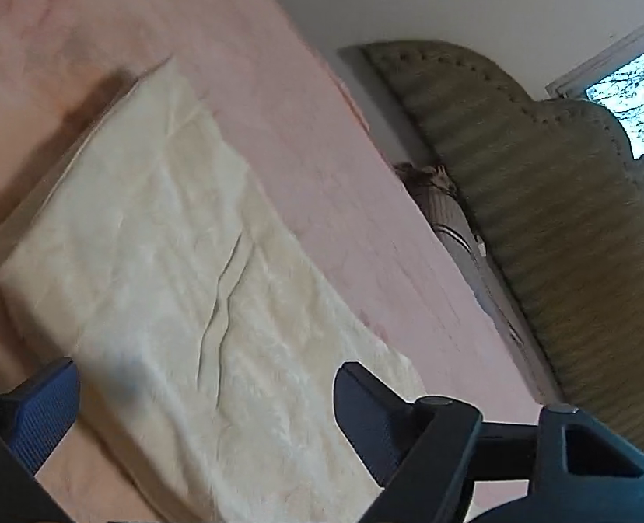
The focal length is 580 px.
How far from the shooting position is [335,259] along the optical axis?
494 mm

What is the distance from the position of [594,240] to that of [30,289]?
5.912 feet

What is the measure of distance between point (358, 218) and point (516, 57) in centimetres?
112.9

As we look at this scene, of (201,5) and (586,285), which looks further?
(586,285)

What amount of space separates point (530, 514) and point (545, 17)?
1620 mm

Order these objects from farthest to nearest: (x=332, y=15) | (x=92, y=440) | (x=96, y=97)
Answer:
(x=332, y=15) > (x=96, y=97) > (x=92, y=440)

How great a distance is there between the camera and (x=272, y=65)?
1.870ft

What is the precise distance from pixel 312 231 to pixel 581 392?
6.331 ft

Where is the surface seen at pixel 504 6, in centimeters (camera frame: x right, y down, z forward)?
(51.0, -66.3, 140.2)

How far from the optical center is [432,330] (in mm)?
671

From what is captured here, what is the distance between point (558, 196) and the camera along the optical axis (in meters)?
1.625

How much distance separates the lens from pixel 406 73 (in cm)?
147.6

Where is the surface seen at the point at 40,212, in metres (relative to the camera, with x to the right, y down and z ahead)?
(-0.091, -0.016, 0.174)

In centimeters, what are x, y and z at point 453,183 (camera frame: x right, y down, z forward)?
(37.6, -21.4, 161.4)

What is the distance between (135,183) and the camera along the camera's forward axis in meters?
0.237

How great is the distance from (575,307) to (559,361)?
24.3cm

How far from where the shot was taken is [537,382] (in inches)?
73.75

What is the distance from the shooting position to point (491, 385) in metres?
0.828

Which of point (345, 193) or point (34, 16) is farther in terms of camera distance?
point (345, 193)

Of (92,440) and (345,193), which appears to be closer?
(92,440)

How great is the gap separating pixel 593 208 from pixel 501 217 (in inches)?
11.85

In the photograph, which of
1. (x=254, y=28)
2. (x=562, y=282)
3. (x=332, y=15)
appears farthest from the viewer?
(x=562, y=282)

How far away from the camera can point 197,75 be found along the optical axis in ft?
1.328
